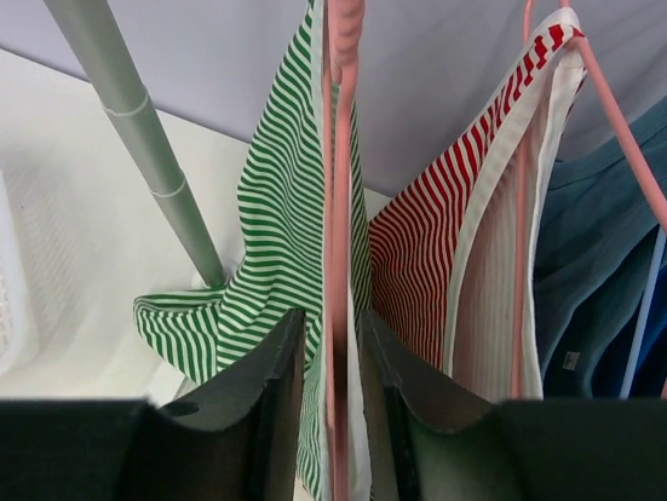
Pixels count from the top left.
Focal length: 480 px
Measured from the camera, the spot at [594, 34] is 306 mm away.
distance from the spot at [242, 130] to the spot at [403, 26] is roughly 285 mm
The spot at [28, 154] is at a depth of 578 mm.
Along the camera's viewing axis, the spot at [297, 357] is 125 mm out.
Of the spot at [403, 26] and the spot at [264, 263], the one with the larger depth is the spot at [264, 263].
